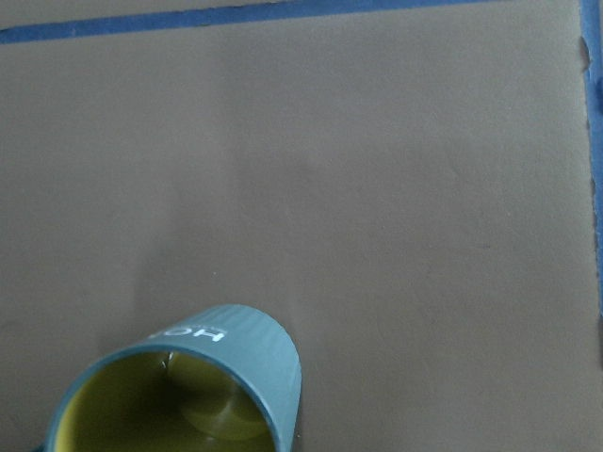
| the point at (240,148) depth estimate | 24 cm. |
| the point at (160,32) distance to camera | 25 cm. |
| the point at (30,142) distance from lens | 25 cm. |
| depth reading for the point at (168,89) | 25 cm. |
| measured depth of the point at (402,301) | 24 cm. |
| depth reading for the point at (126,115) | 25 cm. |
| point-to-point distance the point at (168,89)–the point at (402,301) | 18 cm. |
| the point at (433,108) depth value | 24 cm. |
